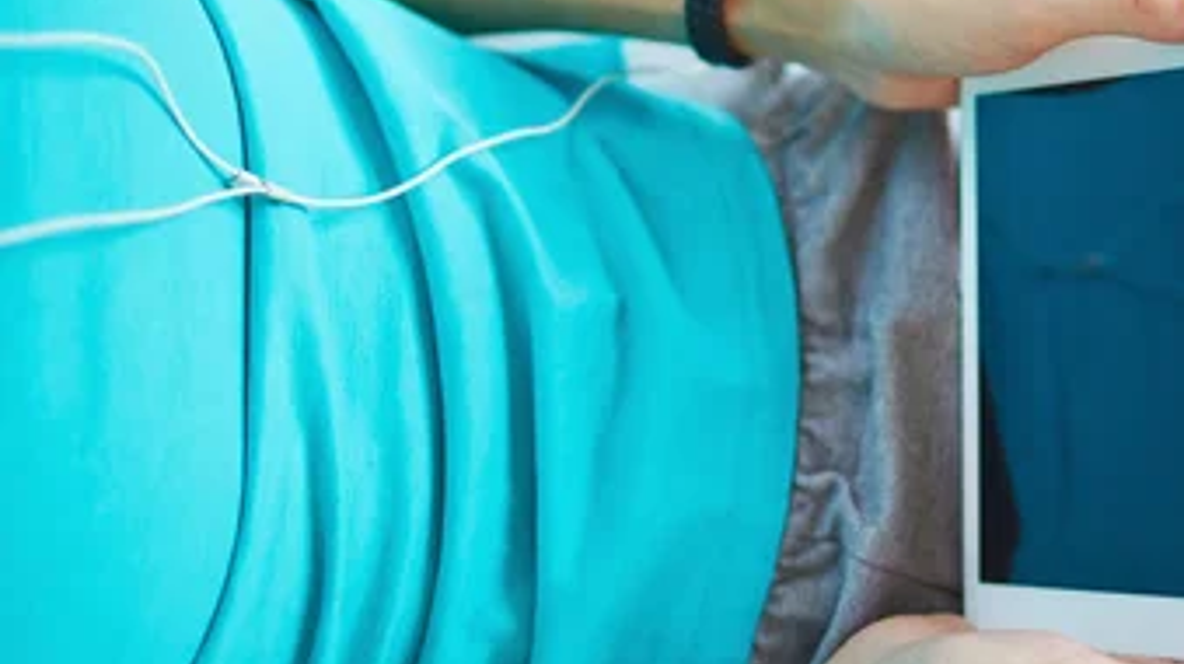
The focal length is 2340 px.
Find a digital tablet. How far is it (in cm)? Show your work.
Position in the image: (1150, 344)
Endpoints: (1150, 651), (1157, 50)
Size in pixels = √((1157 − 1150)² + (651 − 50)²) = 601 px
Real size ≈ 21.6 cm
Distance from the camera = focal length × real size / size in pixels = 2340 × 21.6 / 601 = 84.1 cm
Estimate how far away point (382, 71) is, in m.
0.911
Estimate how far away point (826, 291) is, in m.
0.963
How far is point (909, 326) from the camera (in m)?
0.934
